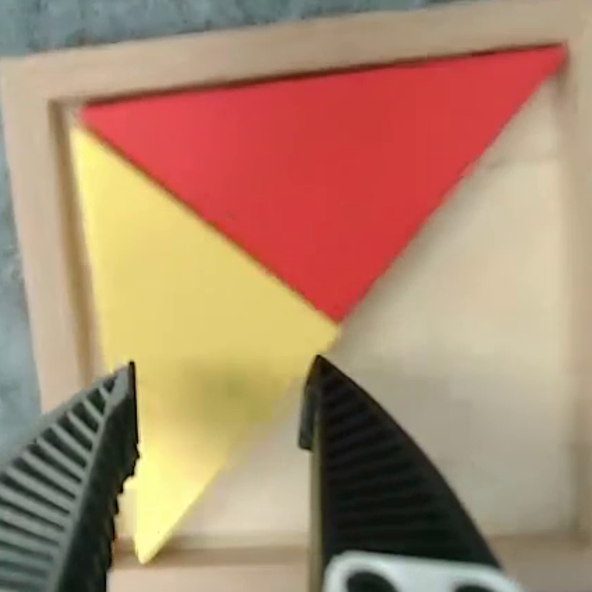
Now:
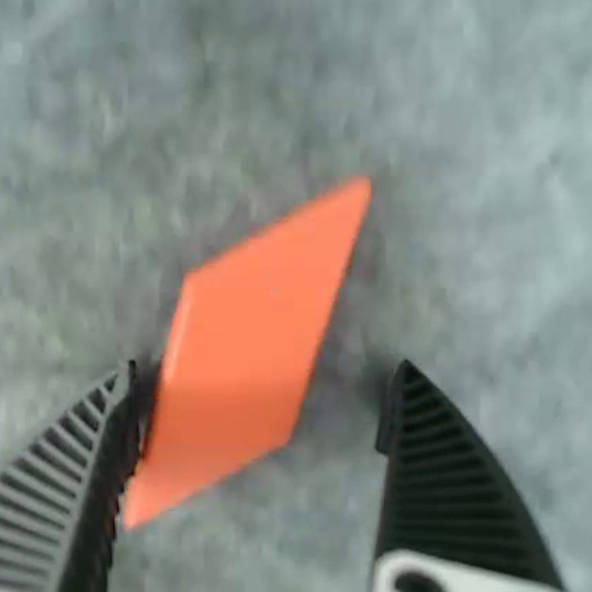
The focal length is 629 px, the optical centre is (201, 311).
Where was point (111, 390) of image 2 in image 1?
on the gripper
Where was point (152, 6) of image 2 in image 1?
out of view
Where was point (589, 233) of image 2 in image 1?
out of view
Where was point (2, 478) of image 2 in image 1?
on the gripper
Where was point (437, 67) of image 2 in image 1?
out of view
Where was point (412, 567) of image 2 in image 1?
on the gripper
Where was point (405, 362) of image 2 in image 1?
on the gripper
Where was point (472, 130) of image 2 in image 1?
out of view
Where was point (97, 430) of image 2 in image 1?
on the gripper
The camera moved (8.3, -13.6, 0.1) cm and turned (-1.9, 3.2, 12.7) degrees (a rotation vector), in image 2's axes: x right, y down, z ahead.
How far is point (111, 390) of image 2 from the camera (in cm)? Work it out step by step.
Same point in image 1: it moves with the camera, so can't triangulate
Depth by eye ≈ 11.5 cm
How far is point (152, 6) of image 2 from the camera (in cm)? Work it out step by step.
Same point in image 1: out of view, so can't triangulate
Depth by eye ≈ 11.0 cm
